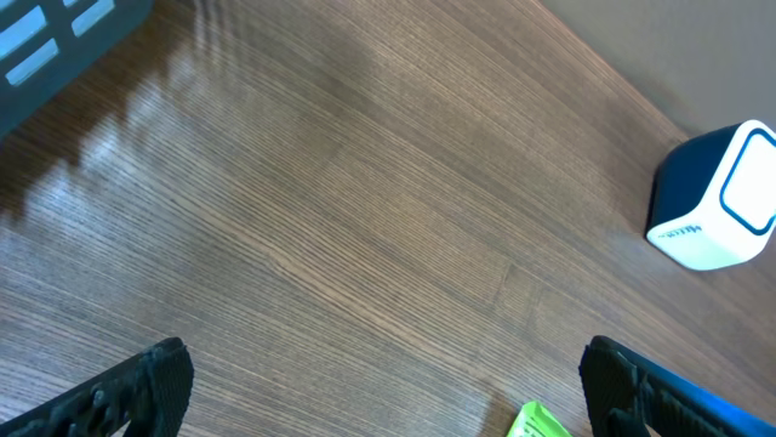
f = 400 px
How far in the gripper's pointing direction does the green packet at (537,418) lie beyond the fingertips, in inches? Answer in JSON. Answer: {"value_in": 4.4}
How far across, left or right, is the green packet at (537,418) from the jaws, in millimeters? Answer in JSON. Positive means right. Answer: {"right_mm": 104}
